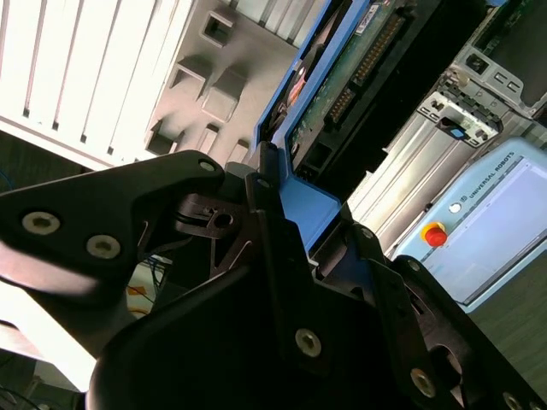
Need the farther of the spot at pixel (255, 27) and the spot at pixel (97, 120) from the camera.
Answer:
spot at pixel (97, 120)
What is the distance between the camera and the spot at pixel (522, 131)? Report lengths in millimetres. No need to be exact. Just the number.
Answer:
477
Is it the case that the spot at pixel (85, 78) is closer to the camera than the spot at pixel (263, 220)? (yes/no)
Answer:
no
